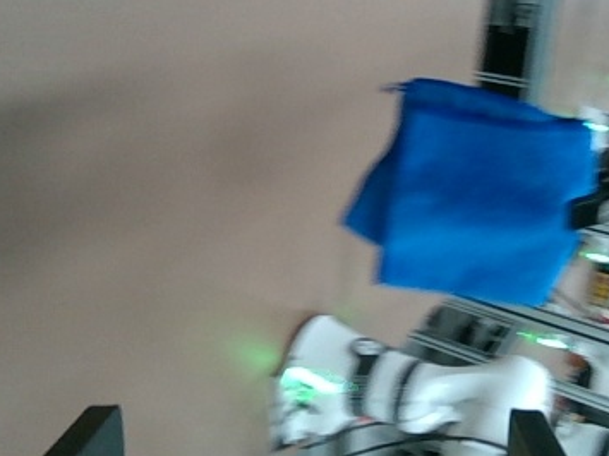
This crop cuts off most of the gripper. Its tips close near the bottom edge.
In the end effector's frame, what is the left/right and up/down move toward the towel at column 476, row 192?
It needs 0.094 meters to the right and 0.039 meters up.
Is the towel at column 476, row 192 beyond where the jaws end up after a 0.7 meters advance along their pointing direction?
No
